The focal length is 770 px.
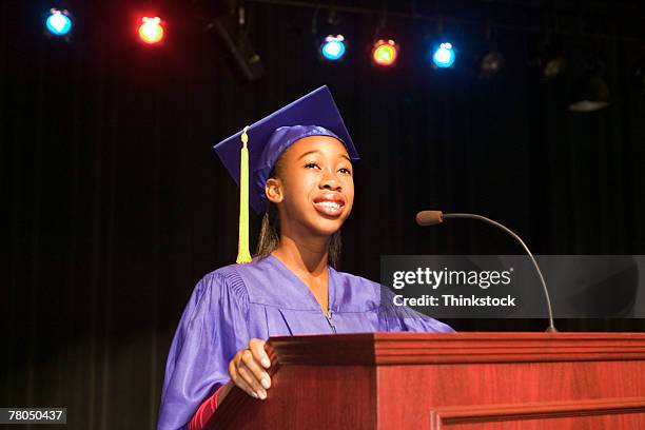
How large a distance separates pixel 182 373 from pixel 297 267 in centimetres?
55

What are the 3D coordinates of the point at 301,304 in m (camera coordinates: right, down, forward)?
(-0.05, 0.22, 1.93)

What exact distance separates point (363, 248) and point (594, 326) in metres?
1.97

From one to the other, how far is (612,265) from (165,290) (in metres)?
3.40

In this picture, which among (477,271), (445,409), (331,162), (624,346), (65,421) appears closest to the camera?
(445,409)

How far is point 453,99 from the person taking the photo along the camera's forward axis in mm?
5750

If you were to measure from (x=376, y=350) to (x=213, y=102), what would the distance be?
4.29 m

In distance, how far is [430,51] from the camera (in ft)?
16.9

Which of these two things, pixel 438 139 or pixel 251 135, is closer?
pixel 251 135

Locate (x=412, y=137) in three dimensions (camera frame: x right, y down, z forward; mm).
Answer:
(655, -563, 5609)

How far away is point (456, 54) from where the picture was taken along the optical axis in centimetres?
520

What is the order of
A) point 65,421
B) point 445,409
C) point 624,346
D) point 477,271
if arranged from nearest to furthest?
point 445,409
point 624,346
point 65,421
point 477,271

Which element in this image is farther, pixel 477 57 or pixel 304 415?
pixel 477 57

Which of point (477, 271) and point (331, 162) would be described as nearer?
point (331, 162)

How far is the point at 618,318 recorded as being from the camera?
586cm

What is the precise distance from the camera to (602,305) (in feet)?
18.7

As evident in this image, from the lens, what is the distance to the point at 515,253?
5.82 metres

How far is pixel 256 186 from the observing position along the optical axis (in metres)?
2.26

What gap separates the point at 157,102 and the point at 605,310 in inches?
141

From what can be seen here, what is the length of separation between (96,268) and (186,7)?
5.60 ft

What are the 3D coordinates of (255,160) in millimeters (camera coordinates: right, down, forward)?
(-197, -160, 2270)

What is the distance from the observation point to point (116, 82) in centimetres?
496

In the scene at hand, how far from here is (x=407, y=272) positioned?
5.36 meters
